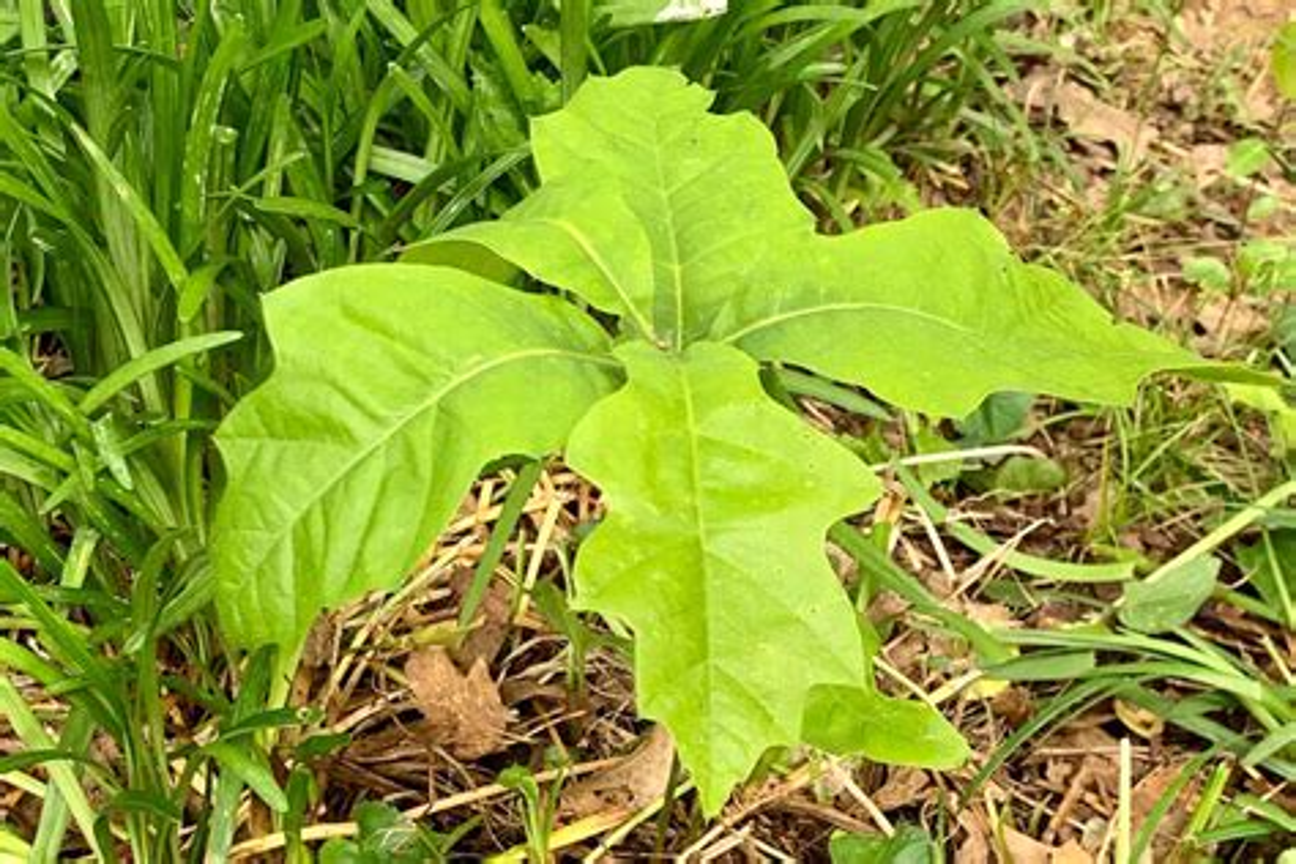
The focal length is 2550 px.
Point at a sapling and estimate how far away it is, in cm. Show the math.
Position in the image: (649, 414)
Endpoints: (222, 447), (1207, 365)
Size in pixels = sqrt((1207 - 222)^2 + (447 - 365)^2) = 988 px
True size ≈ 27.0 cm
Distance from the camera = focal length * true size / size in pixels = 2550 * 27.0 / 988 = 69.7 cm
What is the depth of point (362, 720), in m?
0.88
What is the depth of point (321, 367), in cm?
68.9
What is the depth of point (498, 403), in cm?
69.5
